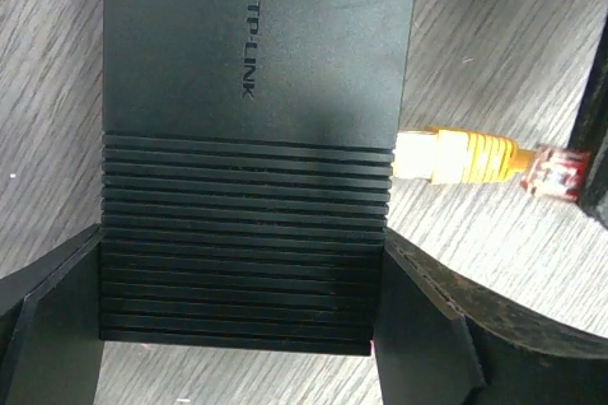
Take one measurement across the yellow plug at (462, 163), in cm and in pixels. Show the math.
Actual span ≈ 1.2 cm
Endpoints: (461, 182), (466, 132)
Span in pixels = √((466 − 461)² + (182 − 132)²) = 50 px
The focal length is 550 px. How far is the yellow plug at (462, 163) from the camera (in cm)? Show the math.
Distance = focal length × actual span / span in pixels = 550 × 1.2 / 50 = 13.2 cm
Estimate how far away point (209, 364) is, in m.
0.169
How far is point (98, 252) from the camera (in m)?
0.126
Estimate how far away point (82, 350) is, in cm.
11.5
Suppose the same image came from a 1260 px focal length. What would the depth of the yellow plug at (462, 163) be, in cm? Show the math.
Distance = focal length × actual span / span in pixels = 1260 × 1.2 / 50 = 30.2 cm
